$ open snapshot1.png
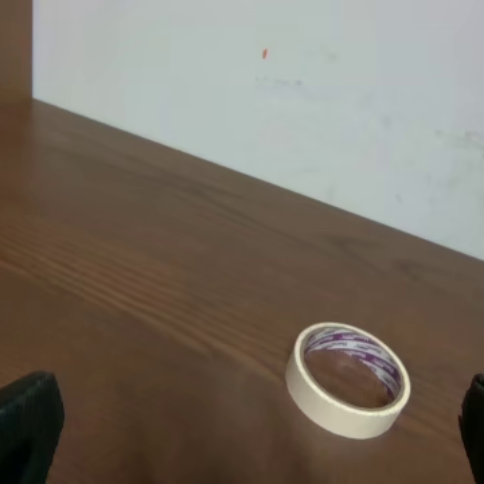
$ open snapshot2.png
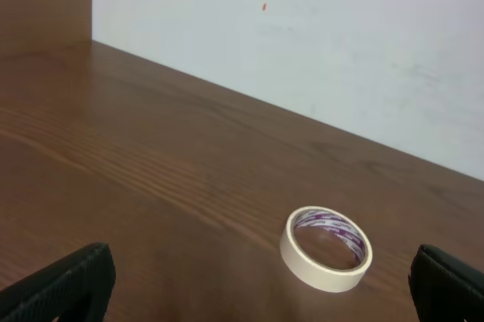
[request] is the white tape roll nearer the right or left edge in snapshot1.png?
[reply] right
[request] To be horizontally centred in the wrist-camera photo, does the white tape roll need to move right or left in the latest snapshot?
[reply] left
